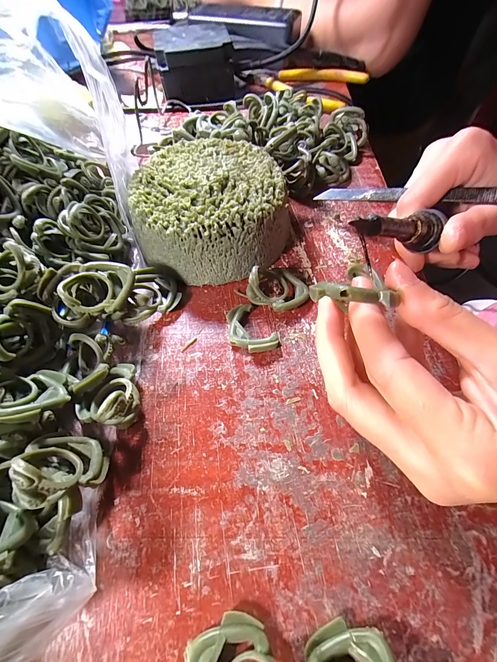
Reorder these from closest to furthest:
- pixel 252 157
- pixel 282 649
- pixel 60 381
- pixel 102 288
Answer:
pixel 282 649 → pixel 60 381 → pixel 102 288 → pixel 252 157

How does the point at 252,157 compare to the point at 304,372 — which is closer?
the point at 304,372

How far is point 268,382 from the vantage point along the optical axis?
0.161 m

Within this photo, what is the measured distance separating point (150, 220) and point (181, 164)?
0.168 ft

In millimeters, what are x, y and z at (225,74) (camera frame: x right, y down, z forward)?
(-25, -271, 309)

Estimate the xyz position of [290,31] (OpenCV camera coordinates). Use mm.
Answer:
(47, -337, 329)

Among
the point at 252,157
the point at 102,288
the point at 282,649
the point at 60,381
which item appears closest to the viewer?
the point at 282,649

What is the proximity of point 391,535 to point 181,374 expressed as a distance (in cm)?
12.3

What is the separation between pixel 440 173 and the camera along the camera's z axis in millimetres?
164

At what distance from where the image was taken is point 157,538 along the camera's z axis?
0.414 ft

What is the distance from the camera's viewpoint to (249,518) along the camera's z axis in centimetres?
12.9

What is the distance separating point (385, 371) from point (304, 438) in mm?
61

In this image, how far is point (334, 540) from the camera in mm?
124

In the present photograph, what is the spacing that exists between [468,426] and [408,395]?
1.8cm

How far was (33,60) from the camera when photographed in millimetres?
194

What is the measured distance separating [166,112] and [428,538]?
0.420 meters

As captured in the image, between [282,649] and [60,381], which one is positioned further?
[60,381]

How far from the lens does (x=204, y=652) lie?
0.103 metres

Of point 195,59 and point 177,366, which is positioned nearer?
point 177,366

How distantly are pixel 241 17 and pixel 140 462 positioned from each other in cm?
46.6

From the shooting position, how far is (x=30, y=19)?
17.3 centimetres

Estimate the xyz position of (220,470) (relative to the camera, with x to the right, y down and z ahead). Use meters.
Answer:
(-0.013, 0.067, 0.139)

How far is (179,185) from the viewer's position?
181 millimetres
